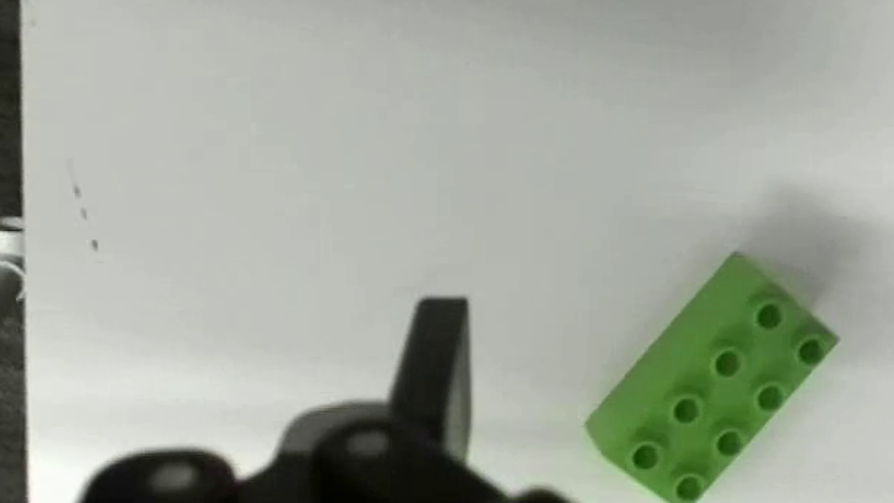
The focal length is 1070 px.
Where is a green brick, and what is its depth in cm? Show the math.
Location: (705, 394)
Edge pixels: (629, 475), (789, 291)
Span in pixels = sqrt((789 - 629)^2 + (475 - 291)^2) = 244 px
True span: about 6.6 cm
Distance from the camera = focal length * true span / span in pixels = 1070 * 6.6 / 244 = 28.9 cm
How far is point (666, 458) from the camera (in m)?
0.293
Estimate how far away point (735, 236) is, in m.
0.298
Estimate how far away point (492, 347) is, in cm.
29.3
